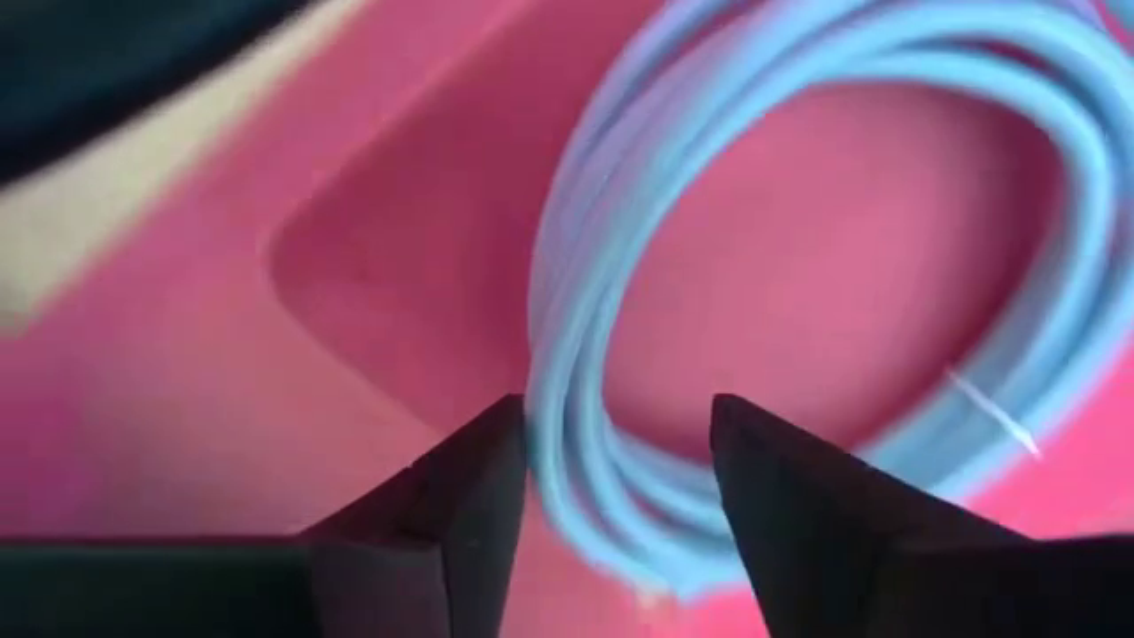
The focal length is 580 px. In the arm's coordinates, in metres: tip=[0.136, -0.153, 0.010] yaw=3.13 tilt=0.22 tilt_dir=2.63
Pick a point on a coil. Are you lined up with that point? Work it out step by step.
Coil: at (594, 337)
Where the gripper would land: (617, 411)
Gap right in the image ≈ -0.005 m
Gap up in the image ≈ 0.018 m
Image right, in the arm's axes = (cos(yaw), sin(yaw)) = (cos(3.13), sin(3.13)) = (-1.000, 0.012)
Image up, in the arm's axes = (-sin(yaw), cos(yaw)) = (-0.012, -1.000)
Move = gap right × image right + gap up × image up = -0.005 × (-1.000, 0.012) + 0.018 × (-0.012, -1.000) = (0.005, -0.018) m
Goal = tip + move = (0.136, -0.153) + (0.005, -0.018) = (0.141, -0.171) m
Length of the move = √(0.005² + (-0.018)²) = 0.019 m
Lined up (within 0.02 m)? 0.019 < 0.02, so yes
